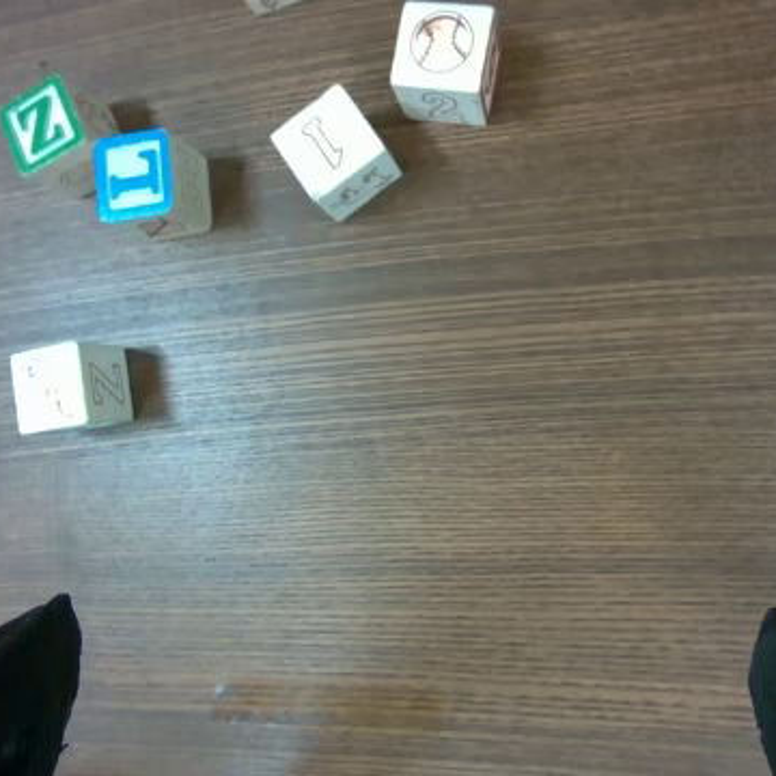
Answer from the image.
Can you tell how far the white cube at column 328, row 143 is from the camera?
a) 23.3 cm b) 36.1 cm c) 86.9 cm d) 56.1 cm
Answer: a) 23.3 cm
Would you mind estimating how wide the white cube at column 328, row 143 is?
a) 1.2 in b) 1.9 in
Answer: a) 1.2 in
